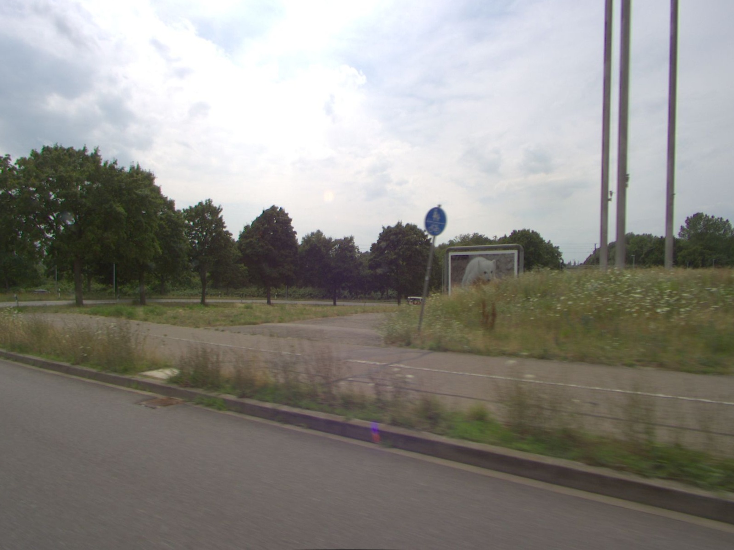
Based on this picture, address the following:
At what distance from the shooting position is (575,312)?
11543 millimetres

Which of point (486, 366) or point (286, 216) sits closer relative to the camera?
point (486, 366)

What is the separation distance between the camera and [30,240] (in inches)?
1233

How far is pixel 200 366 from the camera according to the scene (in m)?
6.14

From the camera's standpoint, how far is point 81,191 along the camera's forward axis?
105 feet

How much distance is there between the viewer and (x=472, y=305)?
1509 centimetres

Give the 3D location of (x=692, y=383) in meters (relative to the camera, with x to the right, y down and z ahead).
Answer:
(4.23, 1.36, 6.06)

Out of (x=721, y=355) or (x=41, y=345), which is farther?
(x=41, y=345)

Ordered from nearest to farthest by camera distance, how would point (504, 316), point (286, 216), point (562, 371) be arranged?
point (562, 371), point (504, 316), point (286, 216)

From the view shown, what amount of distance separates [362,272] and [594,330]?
58.2 metres

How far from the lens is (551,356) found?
7.69 meters

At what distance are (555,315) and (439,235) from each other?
448 cm

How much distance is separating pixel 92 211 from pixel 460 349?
38432mm

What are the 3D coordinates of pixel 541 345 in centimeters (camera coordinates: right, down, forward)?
(311, 122, 822)

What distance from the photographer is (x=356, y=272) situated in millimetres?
66678

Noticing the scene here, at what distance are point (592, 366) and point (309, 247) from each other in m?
61.0

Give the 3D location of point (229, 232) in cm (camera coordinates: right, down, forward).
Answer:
(-1791, -532, 5789)

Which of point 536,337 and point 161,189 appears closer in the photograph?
point 536,337

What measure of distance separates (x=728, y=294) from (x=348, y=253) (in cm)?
5746

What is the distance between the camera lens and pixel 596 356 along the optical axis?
747cm

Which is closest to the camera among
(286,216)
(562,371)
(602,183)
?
(562,371)

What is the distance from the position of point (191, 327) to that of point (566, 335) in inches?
403

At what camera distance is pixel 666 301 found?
11.0m
